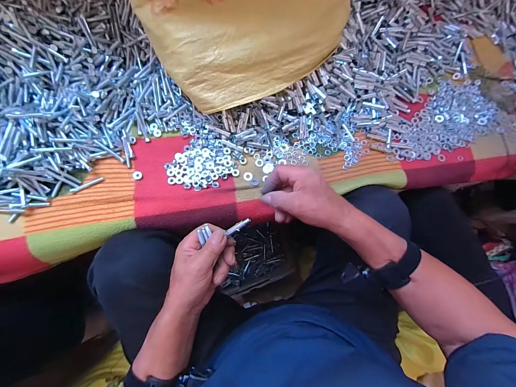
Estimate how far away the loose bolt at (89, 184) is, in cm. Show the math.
Edges: (70, 192), (104, 178)
True size ≈ 6.7 cm
Size in pixels = √((104 - 70)² + (192 - 178)²) = 37 px
Focal length ≈ 240 px
Distance from the camera = focal length × true size / size in pixels = 240 × 6.7 / 37 = 43.5 cm
